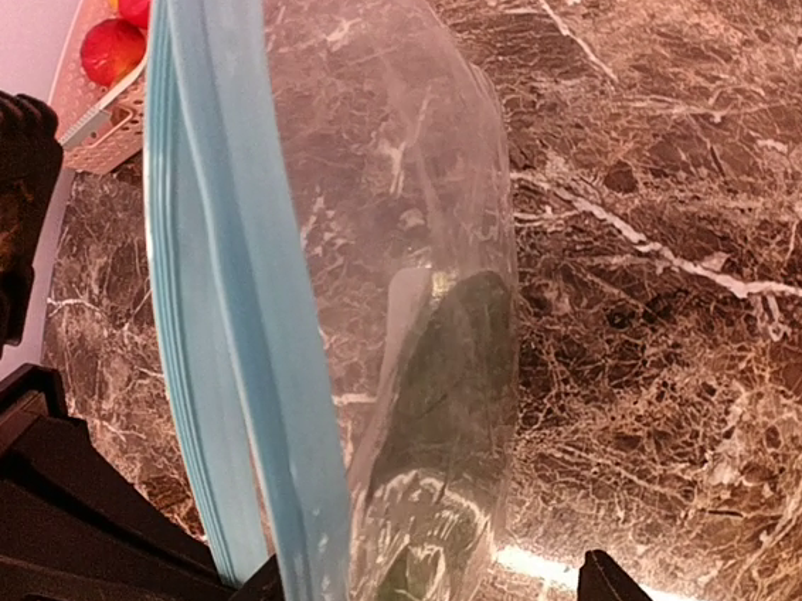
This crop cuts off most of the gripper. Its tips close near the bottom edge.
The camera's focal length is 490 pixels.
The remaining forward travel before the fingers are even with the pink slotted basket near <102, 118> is 27 centimetres.
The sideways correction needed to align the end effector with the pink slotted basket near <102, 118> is 27 centimetres to the left.
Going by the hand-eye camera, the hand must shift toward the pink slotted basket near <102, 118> up.
